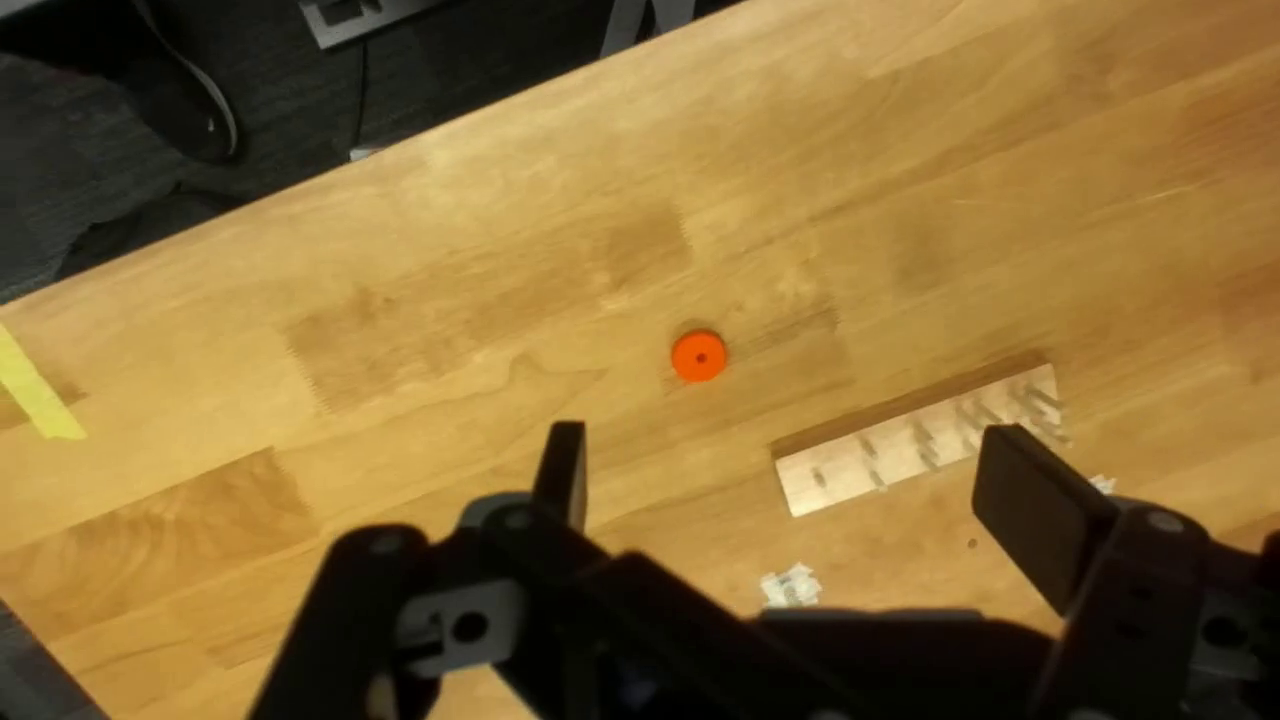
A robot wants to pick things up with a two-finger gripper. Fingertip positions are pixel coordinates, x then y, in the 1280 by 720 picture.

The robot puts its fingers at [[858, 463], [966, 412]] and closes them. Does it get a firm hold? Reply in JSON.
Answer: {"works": false, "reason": "too_narrow"}

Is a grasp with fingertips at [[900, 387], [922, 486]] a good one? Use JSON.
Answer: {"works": true}

